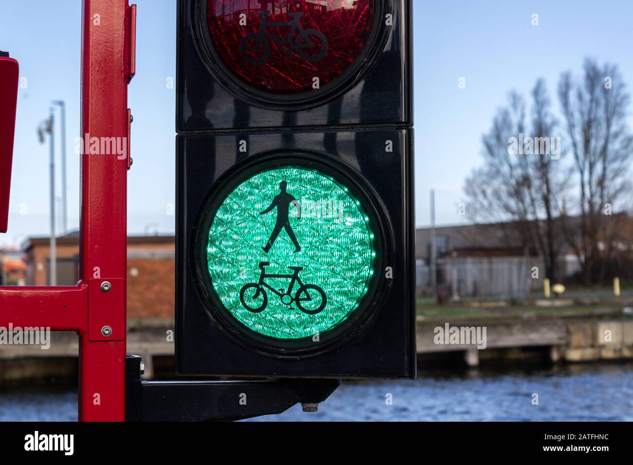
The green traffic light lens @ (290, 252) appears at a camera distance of 137.1 centimetres.
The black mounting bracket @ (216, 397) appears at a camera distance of 139.3 centimetres.
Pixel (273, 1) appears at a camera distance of 137.4 centimetres.
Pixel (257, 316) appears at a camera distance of 137.7 centimetres.
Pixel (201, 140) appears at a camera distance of 138.6 centimetres.
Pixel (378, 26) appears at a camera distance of 137.9 centimetres.
